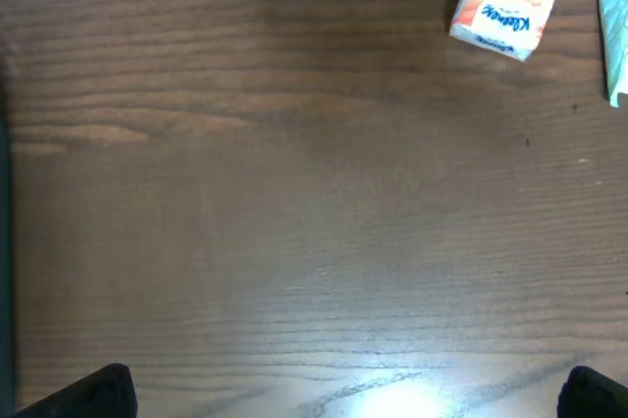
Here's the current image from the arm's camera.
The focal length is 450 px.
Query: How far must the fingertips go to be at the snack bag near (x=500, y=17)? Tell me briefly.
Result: Looks like 0.255 m.
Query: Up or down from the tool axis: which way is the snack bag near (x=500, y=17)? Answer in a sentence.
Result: Move up.
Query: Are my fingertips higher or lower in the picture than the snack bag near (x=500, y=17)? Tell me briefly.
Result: In the picture, the fingertips appear lower than the snack bag near (x=500, y=17).
